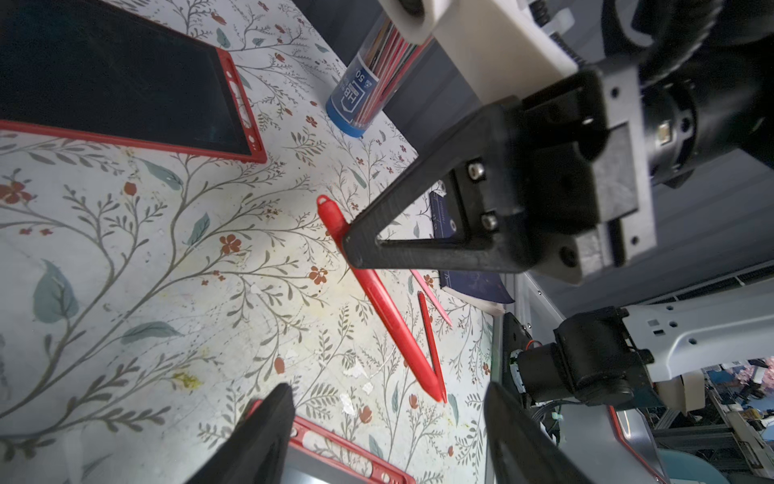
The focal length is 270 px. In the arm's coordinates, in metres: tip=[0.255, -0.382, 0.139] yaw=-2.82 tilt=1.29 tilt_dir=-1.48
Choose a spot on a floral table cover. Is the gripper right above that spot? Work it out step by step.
Floral table cover: pixel (181, 295)
Where the gripper would land: (263, 443)
Offset right in the image ≈ -0.075 m
Offset up in the image ≈ 0.066 m
Image right, in the arm's axes = (cos(yaw), sin(yaw)) = (cos(-2.82), sin(-2.82)) = (-0.949, -0.316)
Image up, in the arm's axes = (-sin(yaw), cos(yaw)) = (0.316, -0.949)
Move = offset right · image right + offset up · image up = -0.075 · (-0.949, -0.316) + 0.066 · (0.316, -0.949) = (0.092, -0.039) m
New position = tip + move = (0.255, -0.382) + (0.092, -0.039) = (0.347, -0.421) m
Distance to move = √(0.092² + (-0.039)²) = 0.100 m
Lined up (within 0.02 m)? 0.100 ≥ 0.02, so no
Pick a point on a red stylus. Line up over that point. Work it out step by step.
Red stylus: pixel (329, 212)
Where the gripper would land: (263, 443)
Offset right in the image ≈ -0.035 m, after correcting for the viewing angle (in raw pixels, the point is right of the landing spot)
Offset up in the image ≈ 0.059 m
Image right, in the arm's axes = (cos(yaw), sin(yaw)) = (cos(-2.82), sin(-2.82)) = (-0.949, -0.316)
Image up, in the arm's axes = (-sin(yaw), cos(yaw)) = (0.316, -0.949)
Move = offset right · image right + offset up · image up = -0.035 · (-0.949, -0.316) + 0.059 · (0.316, -0.949) = (0.052, -0.045) m
New position = tip + move = (0.255, -0.382) + (0.052, -0.045) = (0.307, -0.427) m
Distance to move = √(0.052² + (-0.045)²) = 0.069 m
Lined up before the move (within 0.02 m)? 0.069 ≥ 0.02, so no
